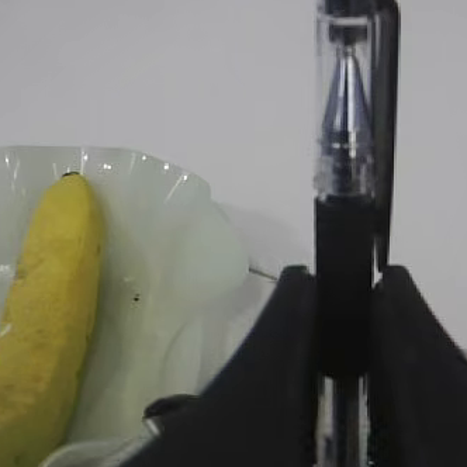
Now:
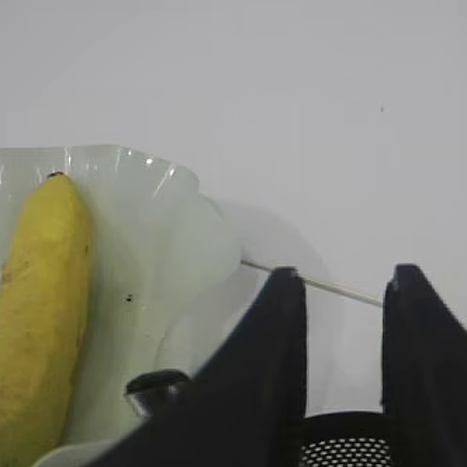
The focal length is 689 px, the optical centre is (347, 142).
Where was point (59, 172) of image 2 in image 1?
[75, 172]
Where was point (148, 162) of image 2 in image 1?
[164, 168]
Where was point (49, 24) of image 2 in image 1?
[64, 18]
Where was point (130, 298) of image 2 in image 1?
[137, 298]
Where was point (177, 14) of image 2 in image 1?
[191, 16]
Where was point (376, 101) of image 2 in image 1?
hidden
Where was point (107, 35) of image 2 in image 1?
[121, 33]
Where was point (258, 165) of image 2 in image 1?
[265, 172]
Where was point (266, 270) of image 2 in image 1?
[273, 278]
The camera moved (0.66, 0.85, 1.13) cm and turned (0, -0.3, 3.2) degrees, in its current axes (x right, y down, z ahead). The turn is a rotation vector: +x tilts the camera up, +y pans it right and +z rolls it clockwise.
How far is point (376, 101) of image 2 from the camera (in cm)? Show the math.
In image 1: hidden, so can't triangulate
Depth by eye ~ 49.4 cm
